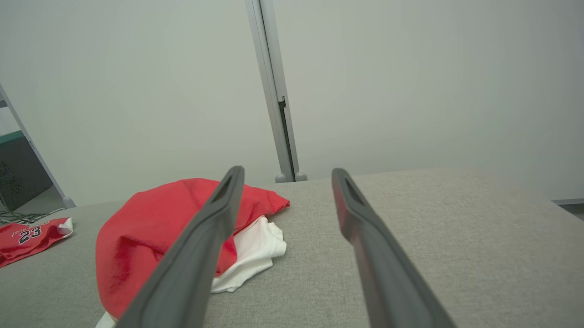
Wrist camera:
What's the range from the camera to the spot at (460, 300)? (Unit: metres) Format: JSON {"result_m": 0.197}
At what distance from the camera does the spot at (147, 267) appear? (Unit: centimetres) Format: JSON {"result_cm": 19.5}
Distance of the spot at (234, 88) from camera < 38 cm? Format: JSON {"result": false}
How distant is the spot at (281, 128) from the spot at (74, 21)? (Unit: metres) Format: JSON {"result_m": 0.722}
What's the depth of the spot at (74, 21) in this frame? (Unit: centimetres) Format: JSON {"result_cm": 64.9}
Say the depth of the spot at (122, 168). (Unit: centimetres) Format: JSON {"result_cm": 84.5}
